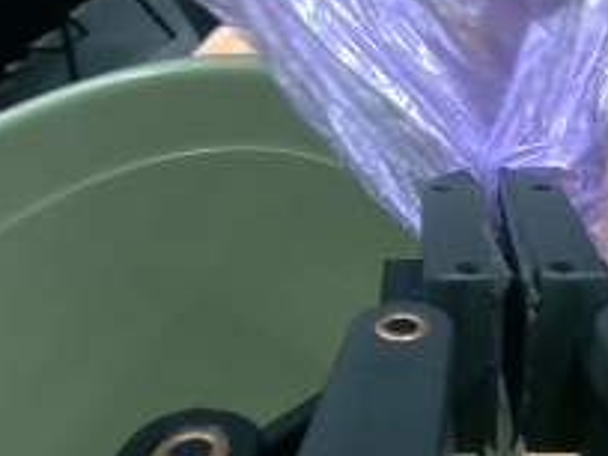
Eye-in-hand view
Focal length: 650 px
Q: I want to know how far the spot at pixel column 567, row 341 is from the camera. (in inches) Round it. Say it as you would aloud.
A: Three inches
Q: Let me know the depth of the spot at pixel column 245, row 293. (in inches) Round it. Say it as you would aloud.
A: Ten inches
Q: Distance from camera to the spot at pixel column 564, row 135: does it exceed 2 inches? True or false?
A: True
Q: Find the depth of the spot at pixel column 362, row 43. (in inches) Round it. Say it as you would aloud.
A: Six inches
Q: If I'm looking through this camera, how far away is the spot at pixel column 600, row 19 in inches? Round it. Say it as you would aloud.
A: Five inches
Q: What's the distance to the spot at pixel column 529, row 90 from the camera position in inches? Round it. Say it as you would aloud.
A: Five inches
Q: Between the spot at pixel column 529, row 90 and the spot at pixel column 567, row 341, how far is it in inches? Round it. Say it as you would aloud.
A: Three inches
